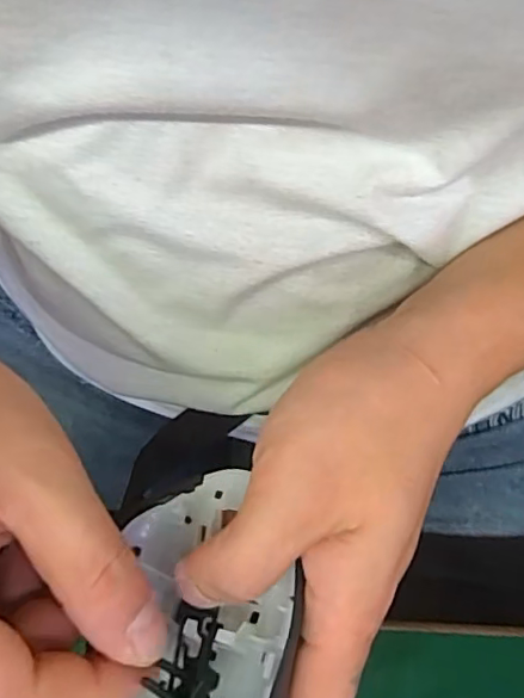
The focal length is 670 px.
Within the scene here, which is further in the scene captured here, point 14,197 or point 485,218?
point 14,197

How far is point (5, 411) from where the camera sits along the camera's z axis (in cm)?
20.4

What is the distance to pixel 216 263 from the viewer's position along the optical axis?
0.863 ft

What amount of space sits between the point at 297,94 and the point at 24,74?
0.292 feet

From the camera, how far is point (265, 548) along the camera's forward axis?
203 mm

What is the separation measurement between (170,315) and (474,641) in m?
0.183

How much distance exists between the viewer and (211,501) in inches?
9.87

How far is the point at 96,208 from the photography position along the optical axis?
0.870 feet

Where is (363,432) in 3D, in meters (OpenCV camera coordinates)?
(0.032, 0.026, 0.204)

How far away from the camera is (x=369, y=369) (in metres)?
0.212

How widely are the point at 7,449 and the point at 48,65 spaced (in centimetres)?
12.1

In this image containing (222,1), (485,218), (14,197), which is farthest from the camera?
(14,197)

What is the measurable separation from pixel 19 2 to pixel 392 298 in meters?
0.173

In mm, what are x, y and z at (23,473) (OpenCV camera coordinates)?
(-67, 35, 195)

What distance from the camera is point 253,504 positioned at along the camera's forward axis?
0.674 ft

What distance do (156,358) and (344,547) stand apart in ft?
0.444

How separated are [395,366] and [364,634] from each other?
85 millimetres

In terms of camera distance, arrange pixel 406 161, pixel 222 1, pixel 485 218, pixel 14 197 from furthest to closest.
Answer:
pixel 14 197, pixel 485 218, pixel 406 161, pixel 222 1

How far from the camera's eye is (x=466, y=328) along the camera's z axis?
22.4 cm

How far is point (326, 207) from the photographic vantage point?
9.46 inches

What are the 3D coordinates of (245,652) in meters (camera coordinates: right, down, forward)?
(-0.005, 0.106, 0.236)

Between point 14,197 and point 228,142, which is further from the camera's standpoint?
point 14,197
